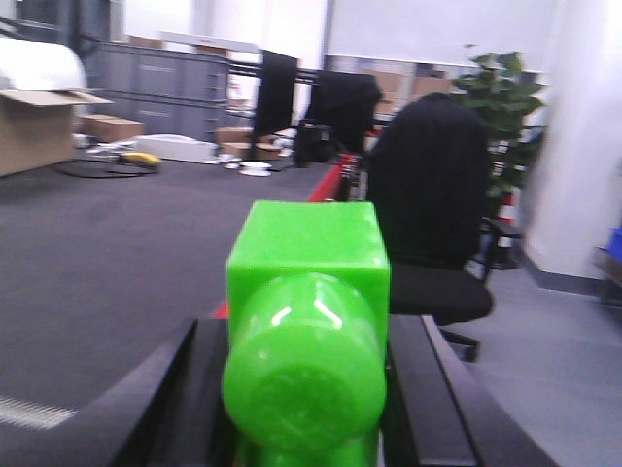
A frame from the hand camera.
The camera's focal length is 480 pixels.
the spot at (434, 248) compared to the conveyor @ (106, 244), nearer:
conveyor @ (106, 244)
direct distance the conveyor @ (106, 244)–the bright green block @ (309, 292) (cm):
102.3
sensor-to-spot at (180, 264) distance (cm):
95.6
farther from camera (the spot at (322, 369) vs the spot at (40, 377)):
spot at (40, 377)
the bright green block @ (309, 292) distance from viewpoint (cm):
8.9
